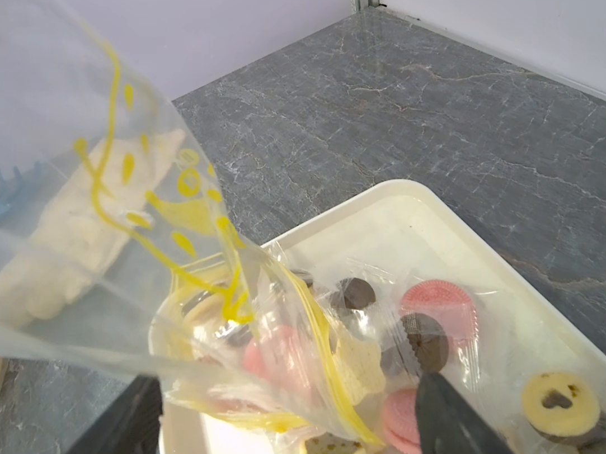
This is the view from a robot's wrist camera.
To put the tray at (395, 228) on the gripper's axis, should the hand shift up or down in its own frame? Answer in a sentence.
The gripper should go down.
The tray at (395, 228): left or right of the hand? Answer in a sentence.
For the tray, it's right.
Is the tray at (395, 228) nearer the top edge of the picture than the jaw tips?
Yes.
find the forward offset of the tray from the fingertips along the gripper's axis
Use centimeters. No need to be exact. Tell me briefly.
Still 18 cm.
